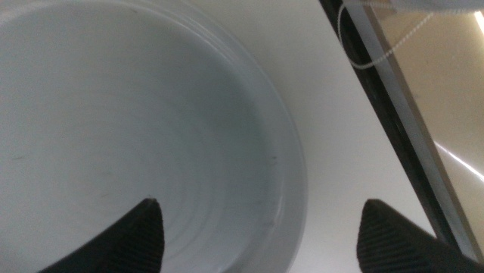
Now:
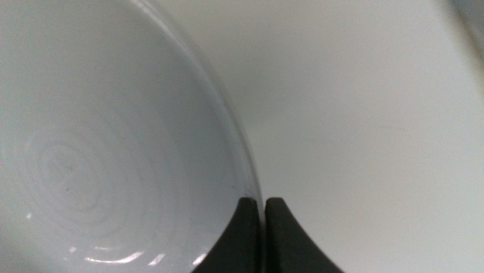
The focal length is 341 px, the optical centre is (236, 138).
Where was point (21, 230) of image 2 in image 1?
out of view
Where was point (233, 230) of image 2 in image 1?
on the gripper
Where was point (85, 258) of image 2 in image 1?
out of view
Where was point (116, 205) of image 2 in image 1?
out of view
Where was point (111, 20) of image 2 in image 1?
out of view
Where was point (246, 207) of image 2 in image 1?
on the gripper
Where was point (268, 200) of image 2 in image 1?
on the gripper
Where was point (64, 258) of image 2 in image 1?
out of view
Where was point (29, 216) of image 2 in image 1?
out of view
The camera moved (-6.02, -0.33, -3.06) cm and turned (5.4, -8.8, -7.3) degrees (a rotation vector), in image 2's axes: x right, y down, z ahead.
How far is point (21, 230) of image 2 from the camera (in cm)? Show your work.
In image 1: out of view, so can't triangulate
Estimated depth ≈ 18.8 cm
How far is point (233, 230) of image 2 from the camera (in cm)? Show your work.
In image 1: it moves with the camera, so can't triangulate
Estimated depth ≈ 9.4 cm
